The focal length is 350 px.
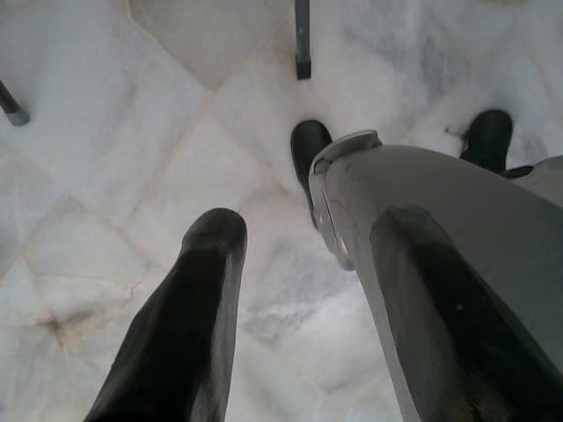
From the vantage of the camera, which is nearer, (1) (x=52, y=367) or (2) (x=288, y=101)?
(2) (x=288, y=101)

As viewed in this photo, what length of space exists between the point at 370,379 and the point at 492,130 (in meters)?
0.49

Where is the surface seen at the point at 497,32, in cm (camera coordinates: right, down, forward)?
(33.7, -28.5, 55.3)

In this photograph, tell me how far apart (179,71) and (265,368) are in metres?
0.54

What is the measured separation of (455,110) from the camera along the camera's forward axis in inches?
22.72

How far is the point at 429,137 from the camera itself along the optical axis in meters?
0.59

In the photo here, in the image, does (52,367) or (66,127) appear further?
(52,367)

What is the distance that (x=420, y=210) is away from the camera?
0.327 ft

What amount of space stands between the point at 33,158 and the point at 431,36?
0.67 meters

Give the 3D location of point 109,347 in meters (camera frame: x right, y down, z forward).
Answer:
(-0.320, 0.247, 0.654)

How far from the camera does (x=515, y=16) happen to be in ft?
1.80

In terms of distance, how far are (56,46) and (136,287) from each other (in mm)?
410

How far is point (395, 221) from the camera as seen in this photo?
0.09 metres

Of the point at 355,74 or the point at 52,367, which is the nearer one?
the point at 355,74

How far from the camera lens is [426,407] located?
2.87 inches

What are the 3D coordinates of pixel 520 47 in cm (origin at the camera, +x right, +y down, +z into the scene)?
(37.6, -26.4, 55.8)

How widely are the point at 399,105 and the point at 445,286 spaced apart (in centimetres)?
56.5

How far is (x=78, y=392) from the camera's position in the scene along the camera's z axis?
0.67 m

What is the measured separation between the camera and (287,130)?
0.58 m

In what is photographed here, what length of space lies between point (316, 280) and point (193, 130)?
1.083 feet

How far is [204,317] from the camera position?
0.06 meters
